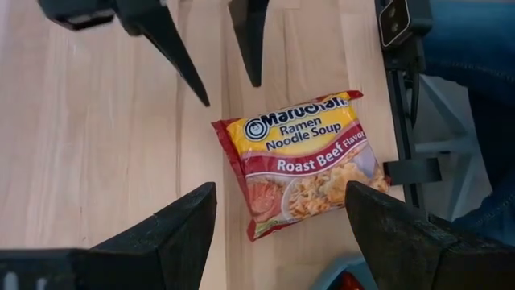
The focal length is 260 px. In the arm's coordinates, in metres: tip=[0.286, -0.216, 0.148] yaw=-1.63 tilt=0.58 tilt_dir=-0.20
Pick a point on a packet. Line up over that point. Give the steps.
Packet: pixel (302, 164)
Where the gripper would land: (259, 200)
Gap right in the image ≈ 0.036 m
Gap up in the image ≈ 0.029 m
Image right, in the arm's axes = (cos(yaw), sin(yaw)) = (cos(-1.63), sin(-1.63)) = (-0.059, -0.998)
Image up, in the arm's axes = (-sin(yaw), cos(yaw)) = (0.998, -0.059)
Move = gap right × image right + gap up × image up = 0.036 × (-0.059, -0.998) + 0.029 × (0.998, -0.059) = (0.027, -0.038) m
Goal = tip + move = (0.286, -0.216) + (0.027, -0.038) = (0.313, -0.254) m
Distance to move = √(0.027² + (-0.038)²) = 0.047 m
Lined up before moving (within 0.02 m)? 0.047 ≥ 0.02, so no
